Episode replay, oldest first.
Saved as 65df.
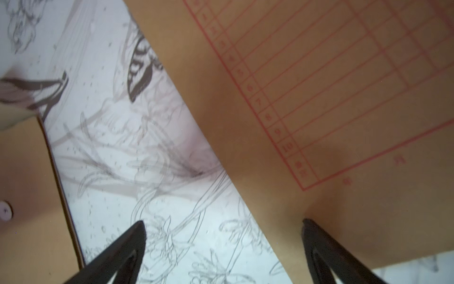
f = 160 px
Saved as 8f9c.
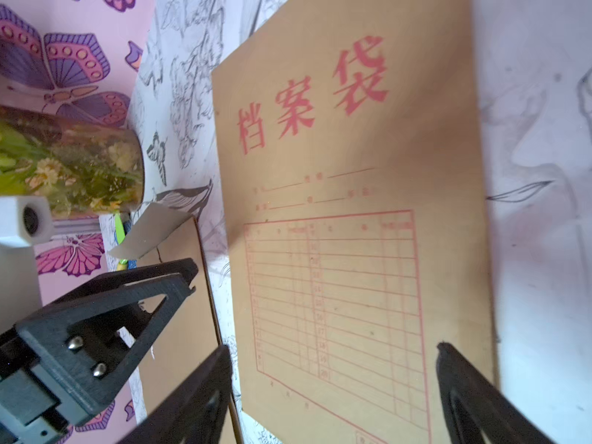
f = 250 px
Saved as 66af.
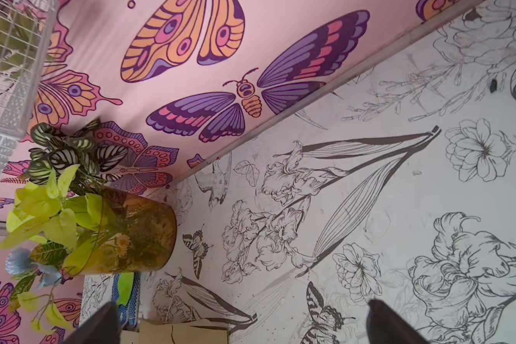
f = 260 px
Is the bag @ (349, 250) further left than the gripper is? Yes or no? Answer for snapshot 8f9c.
No.
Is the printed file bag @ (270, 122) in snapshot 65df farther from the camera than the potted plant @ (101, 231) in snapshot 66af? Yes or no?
No.
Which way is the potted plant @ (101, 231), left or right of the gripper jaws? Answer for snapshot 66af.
left
